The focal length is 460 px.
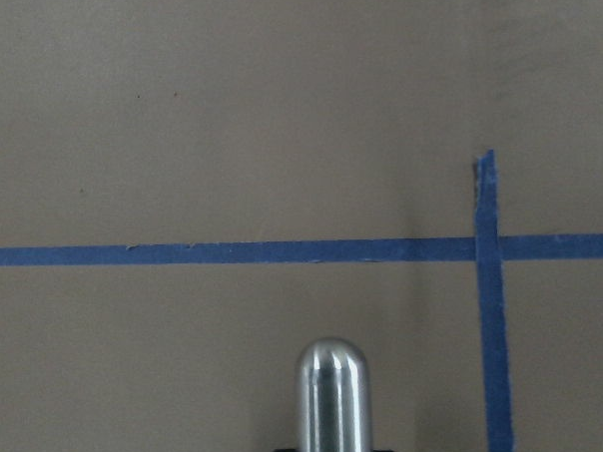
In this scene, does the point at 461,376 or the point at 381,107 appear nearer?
the point at 461,376

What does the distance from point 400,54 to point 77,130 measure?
171mm

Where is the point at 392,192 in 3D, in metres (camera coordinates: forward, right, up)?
(0.203, 0.040, 0.015)

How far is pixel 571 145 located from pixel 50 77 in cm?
26.3

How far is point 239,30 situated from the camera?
232 mm

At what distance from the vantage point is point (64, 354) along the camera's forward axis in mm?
233

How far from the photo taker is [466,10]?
206 millimetres

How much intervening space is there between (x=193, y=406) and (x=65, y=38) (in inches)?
8.26

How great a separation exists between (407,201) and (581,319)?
81 millimetres

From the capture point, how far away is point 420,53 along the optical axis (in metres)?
0.208

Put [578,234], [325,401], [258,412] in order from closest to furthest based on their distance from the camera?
[325,401], [578,234], [258,412]

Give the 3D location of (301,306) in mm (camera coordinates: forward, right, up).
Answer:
(207, 0, -36)

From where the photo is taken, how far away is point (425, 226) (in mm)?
198

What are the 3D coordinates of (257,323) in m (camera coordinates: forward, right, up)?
(0.211, -0.020, -0.044)

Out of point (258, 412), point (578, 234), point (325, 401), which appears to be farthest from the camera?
point (258, 412)

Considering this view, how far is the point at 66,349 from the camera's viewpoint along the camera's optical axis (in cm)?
23.3

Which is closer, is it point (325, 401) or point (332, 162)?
point (325, 401)

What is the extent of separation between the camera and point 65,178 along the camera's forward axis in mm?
246

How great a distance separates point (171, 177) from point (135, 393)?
10.6 cm

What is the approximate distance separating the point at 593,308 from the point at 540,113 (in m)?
0.081

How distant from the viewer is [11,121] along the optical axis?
26.0 cm

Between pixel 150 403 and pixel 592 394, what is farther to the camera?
pixel 150 403

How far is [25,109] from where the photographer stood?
259mm
